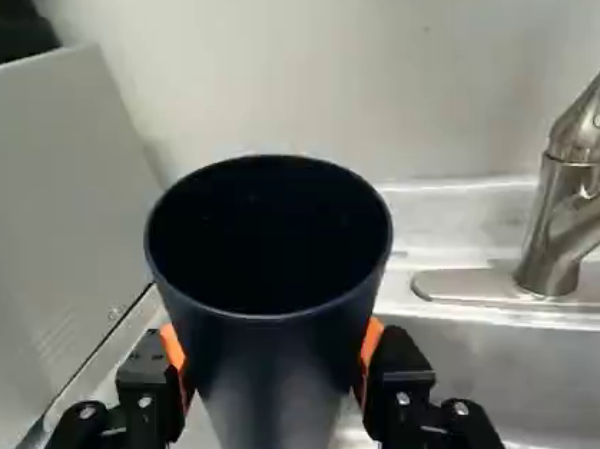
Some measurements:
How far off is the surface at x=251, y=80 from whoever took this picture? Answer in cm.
Depth: 45.6 cm.
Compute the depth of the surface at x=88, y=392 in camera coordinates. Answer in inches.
Depth: 13.9 in.
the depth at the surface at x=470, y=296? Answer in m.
It's 0.396 m away.
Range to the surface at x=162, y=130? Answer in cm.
Its depth is about 52.5 cm.
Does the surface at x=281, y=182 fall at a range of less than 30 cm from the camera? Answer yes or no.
yes
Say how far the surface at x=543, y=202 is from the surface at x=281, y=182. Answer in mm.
~303 mm
